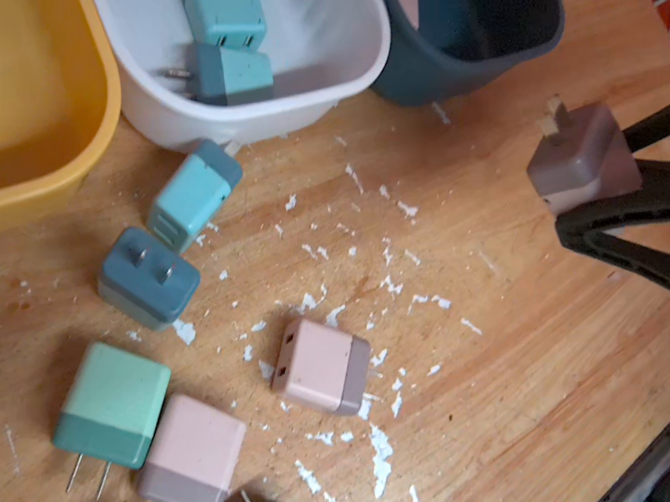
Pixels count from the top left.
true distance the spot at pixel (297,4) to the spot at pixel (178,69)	4.1 in.
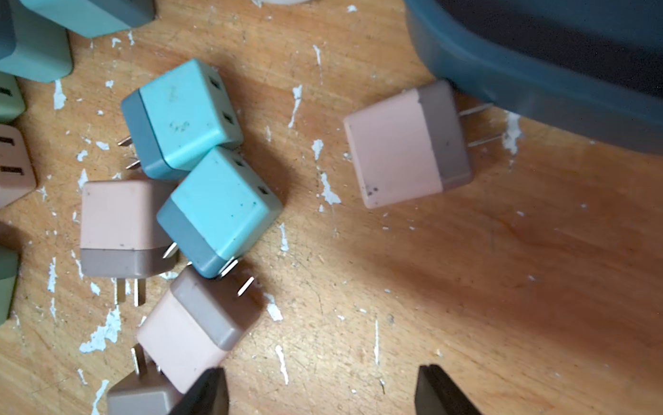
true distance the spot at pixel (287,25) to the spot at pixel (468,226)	5.2 in.
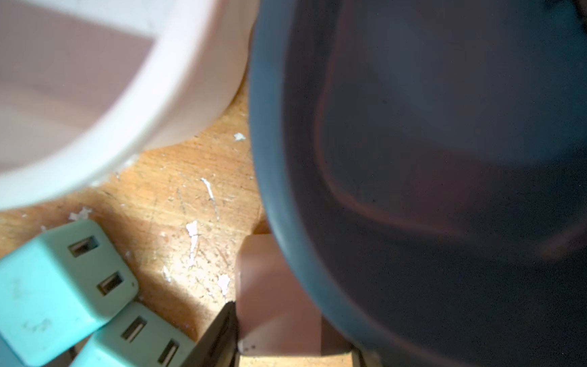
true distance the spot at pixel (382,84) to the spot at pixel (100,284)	5.5 in.
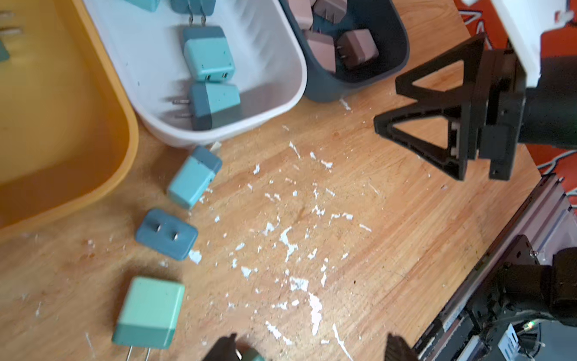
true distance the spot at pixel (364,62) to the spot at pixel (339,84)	4.4 in.
